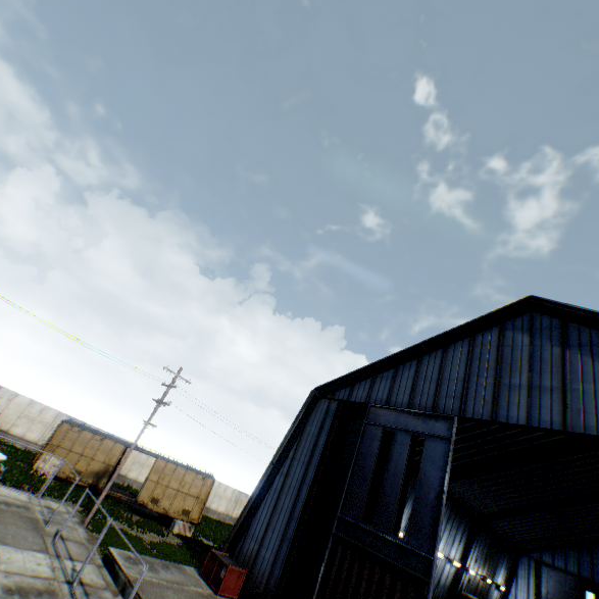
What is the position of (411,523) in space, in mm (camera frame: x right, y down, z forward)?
(4564, 9162, 13232)

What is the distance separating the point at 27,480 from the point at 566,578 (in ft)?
194

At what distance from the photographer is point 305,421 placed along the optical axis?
20.2 m

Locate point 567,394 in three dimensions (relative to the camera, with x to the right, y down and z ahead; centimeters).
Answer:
(1051, 376, 1283)

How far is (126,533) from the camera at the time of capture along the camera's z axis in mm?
19597

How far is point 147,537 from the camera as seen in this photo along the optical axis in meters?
20.9

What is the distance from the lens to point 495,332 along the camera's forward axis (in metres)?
16.2

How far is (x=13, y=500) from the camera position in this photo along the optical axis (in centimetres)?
1614

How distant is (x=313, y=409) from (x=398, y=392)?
5.65m

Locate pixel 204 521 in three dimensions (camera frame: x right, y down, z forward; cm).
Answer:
(-943, 2229, 3234)

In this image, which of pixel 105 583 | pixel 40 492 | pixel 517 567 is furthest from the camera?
pixel 517 567

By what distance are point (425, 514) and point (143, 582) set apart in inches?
453

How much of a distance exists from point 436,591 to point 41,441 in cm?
3990

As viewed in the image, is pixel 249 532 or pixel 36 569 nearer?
pixel 36 569

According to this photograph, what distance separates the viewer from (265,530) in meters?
17.4

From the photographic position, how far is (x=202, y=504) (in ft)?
86.0

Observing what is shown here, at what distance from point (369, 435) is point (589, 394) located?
30.3 ft

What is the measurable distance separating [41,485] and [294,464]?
15737 mm

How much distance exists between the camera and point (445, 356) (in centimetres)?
1712

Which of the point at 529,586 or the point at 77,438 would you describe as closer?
the point at 77,438

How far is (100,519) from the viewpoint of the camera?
65.4 ft

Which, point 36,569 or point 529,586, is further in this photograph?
point 529,586

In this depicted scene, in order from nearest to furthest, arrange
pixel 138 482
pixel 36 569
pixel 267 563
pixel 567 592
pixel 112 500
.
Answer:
1. pixel 36 569
2. pixel 267 563
3. pixel 112 500
4. pixel 138 482
5. pixel 567 592
